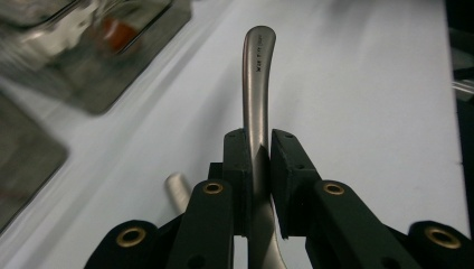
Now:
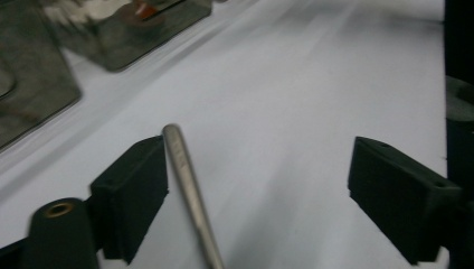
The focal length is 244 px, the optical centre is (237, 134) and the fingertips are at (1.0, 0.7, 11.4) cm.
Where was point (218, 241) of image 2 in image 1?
out of view
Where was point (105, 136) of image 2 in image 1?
[106, 199]
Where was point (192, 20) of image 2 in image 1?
[173, 30]
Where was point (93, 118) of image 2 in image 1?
[87, 178]
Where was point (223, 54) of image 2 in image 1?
[214, 70]
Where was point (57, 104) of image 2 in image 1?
[45, 171]
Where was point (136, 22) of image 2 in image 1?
[111, 52]
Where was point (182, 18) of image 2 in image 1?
[162, 31]
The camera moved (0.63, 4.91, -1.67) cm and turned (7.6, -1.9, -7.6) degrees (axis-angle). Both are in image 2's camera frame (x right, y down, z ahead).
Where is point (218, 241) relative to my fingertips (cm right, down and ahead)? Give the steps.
In image 1: out of view, so can't triangulate
Estimated depth ≈ 13.3 cm
Right of the camera = (x - centre x) × depth / focal length = (218 - 237) × 13.3 / 244 = -1.0 cm
Down from the camera = (y - centre y) × depth / focal length = (241 - 134) × 13.3 / 244 = 5.8 cm
Offset = (right, down, depth) - fingertips = (-1.0, 5.8, 13.3) - (1.0, 0.7, 11.4) = (-2.0, 5.1, 1.9) cm
Would the fingertips close on that exact spot? no
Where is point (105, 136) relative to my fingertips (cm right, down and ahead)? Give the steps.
In image 1: (106, 199)
Lens distortion: small
With the camera's turn undone = (106, 199) rotated by (-7.6, 1.9, 7.6) degrees = (102, 215)
Shift in y = 215 - 136 = 79 px
Pixels from centre = 215 - 134 = 81 px
Depth = (focal length × move down - pixels from centre × move ahead) / shift = (244 × 4.91 - 81 × (-1.67)) / 79 = (1198.04 - (-135.27)) / 79 = 1333.31 / 79 = 16.9 cm
Right of the camera = (x - centre x) × depth / focal length = (105 - 237) × 16.9 / 244 = -9.1 cm
Down from the camera = (y - centre y) × depth / focal length = (136 - 134) × 16.9 / 244 = 0.1 cm
Offset = (right, down, depth) - fingertips = (-9.1, 0.1, 16.9) - (1.0, 0.7, 11.4) = (-10.1, -0.6, 5.5) cm
Would the fingertips close on that exact spot? no
